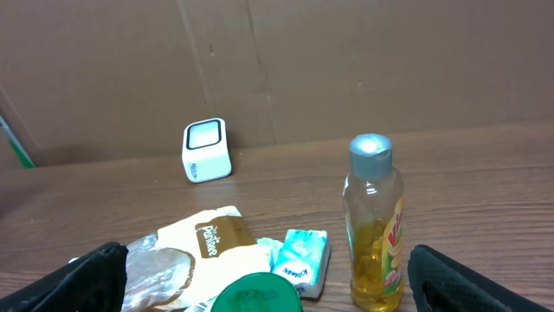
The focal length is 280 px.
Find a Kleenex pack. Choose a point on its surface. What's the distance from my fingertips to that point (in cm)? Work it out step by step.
Where the fingertips would meet: pixel (273, 257), depth ≈ 9.5 cm
Kleenex pack: pixel (303, 260), depth ≈ 29.2 cm
Forward = object depth − fingertip depth = 29.2 − 9.5 = 19.7 cm
Right of the fingertips ≈ 3.0 cm
Down from the fingertips ≈ 7.5 cm
Straight-line distance = √(forward² + right² + down²) = √(19.7² + 3.0² + 7.5²) = 21.3 cm
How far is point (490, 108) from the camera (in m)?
0.53
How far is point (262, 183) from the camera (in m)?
0.51
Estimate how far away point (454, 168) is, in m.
0.43
